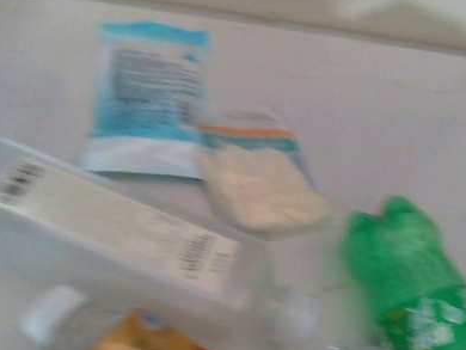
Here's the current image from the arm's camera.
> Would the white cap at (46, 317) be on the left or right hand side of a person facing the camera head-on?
Right.
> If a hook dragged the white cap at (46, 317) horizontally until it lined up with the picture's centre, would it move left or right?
Right.
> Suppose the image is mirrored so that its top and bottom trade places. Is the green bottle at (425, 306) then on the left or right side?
Right.
